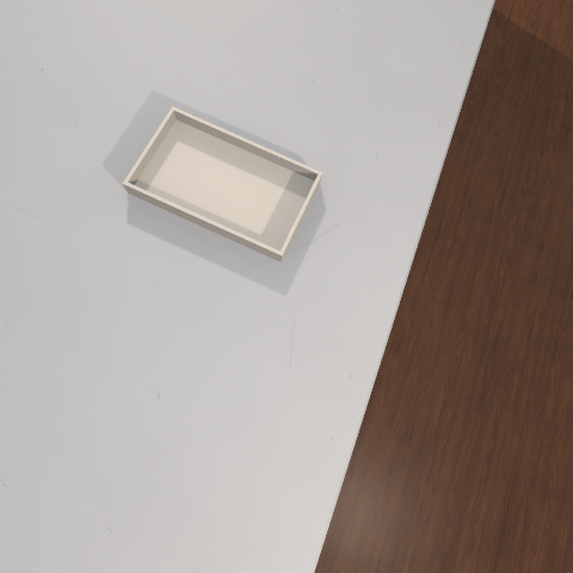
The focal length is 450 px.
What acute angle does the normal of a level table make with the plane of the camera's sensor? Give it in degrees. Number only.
73
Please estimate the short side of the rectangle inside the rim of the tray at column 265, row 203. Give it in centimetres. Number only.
6.8
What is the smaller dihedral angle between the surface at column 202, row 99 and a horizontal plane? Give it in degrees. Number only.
0
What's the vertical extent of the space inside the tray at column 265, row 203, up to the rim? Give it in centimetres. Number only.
1.1
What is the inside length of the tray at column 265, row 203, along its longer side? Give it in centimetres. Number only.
12.0
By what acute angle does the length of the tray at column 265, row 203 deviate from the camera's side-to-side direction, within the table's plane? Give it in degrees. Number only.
24
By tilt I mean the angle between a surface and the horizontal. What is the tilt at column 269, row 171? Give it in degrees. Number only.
0
